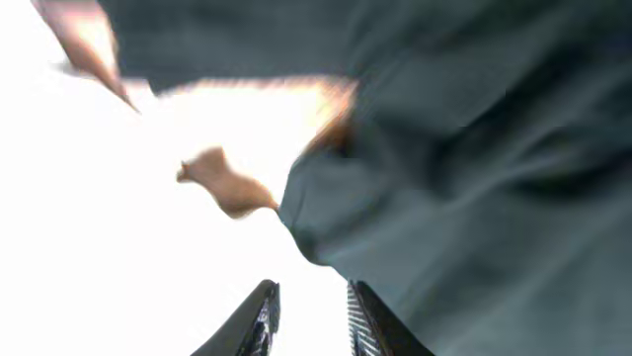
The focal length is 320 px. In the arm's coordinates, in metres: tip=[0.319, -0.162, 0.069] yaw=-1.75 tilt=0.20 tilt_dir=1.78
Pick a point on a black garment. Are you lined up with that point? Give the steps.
Black garment: at (466, 212)
Where the gripper would land: (341, 174)
Offset right in the picture ≈ 0.059 m
Offset up in the picture ≈ -0.008 m
Picture right, in the arm's axes = (cos(yaw), sin(yaw)) = (cos(-1.75), sin(-1.75)) = (-0.178, -0.984)
Picture up, in the arm's axes = (-sin(yaw), cos(yaw)) = (0.984, -0.178)
Move = offset right × picture right + offset up × picture up = 0.059 × (-0.178, -0.984) + (-0.008) × (0.984, -0.178) = (-0.018, -0.057) m
Target = tip + move = (0.319, -0.162) + (-0.018, -0.057) = (0.301, -0.219) m
Distance to move = √((-0.018)² + (-0.057)²) = 0.060 m
Lined up (within 0.02 m)? 0.060 ≥ 0.02, so no
